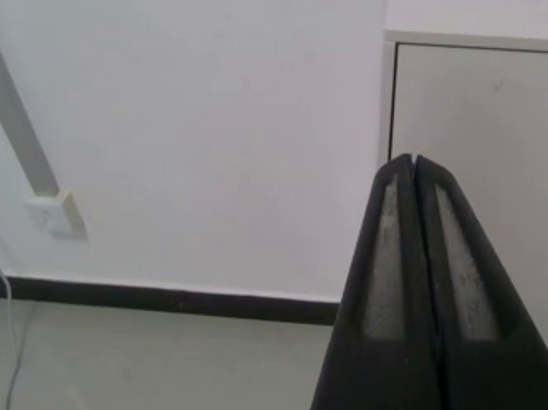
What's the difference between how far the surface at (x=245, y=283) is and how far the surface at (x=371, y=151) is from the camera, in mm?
Something like 257 millimeters.
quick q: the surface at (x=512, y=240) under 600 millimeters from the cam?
Yes.
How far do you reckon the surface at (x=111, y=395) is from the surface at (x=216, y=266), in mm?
Close to 289 millimeters.
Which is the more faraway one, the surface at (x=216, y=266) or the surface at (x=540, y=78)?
The surface at (x=216, y=266).
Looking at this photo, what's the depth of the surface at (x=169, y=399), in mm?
The camera is 1011 millimeters from the surface at (x=169, y=399).
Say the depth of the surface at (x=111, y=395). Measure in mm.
Roughly 1033 millimeters.
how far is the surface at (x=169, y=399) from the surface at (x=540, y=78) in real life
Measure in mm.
The distance is about 855 millimeters.
